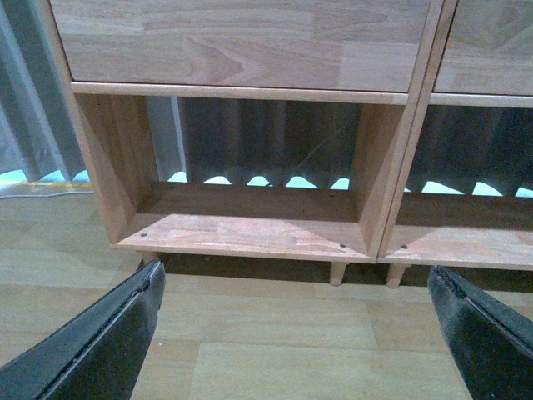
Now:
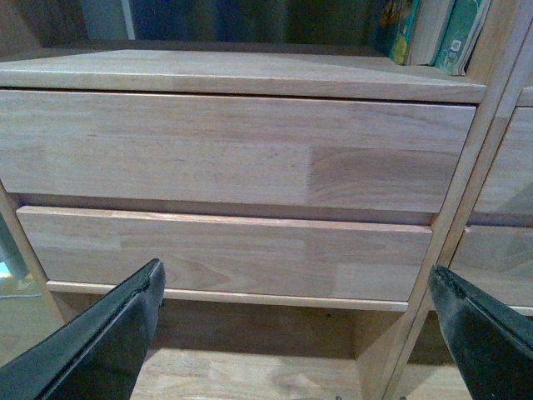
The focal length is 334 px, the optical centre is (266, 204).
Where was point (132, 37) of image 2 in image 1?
hidden
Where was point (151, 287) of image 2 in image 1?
on the gripper
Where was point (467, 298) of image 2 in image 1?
on the gripper
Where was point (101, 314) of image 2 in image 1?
on the gripper
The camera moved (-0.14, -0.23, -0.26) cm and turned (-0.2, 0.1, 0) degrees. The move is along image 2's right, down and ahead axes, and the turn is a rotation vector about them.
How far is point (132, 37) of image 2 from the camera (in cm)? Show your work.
Same point in image 1: hidden, so can't triangulate
Estimated depth ≈ 70.6 cm
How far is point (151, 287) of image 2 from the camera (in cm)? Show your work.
Same point in image 1: it moves with the camera, so can't triangulate
Estimated depth ≈ 9.0 cm
